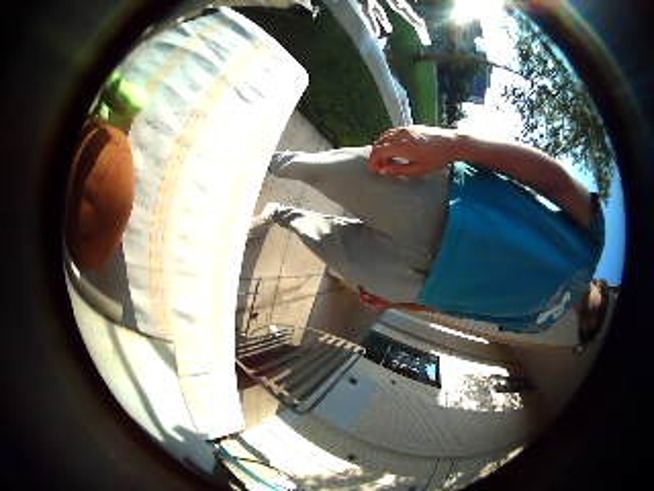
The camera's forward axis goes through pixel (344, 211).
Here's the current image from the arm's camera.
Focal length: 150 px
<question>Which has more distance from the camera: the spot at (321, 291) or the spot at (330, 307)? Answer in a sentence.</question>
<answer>The spot at (330, 307) sits farther back.</answer>
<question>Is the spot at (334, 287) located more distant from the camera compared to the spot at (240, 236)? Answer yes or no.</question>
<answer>Yes.</answer>
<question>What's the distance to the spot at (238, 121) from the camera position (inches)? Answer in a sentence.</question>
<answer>It's 4.3 in away.</answer>
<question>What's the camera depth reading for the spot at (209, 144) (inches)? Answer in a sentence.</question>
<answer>The depth is 3.8 in.</answer>
